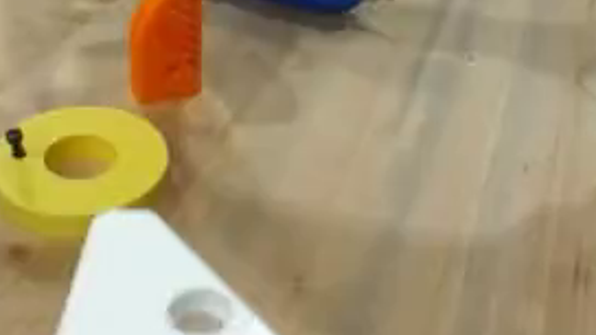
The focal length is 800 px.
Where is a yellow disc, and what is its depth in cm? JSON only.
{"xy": [95, 163], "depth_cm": 42.5}
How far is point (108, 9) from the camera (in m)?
0.568
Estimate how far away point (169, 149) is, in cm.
44.7
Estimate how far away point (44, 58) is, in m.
0.510
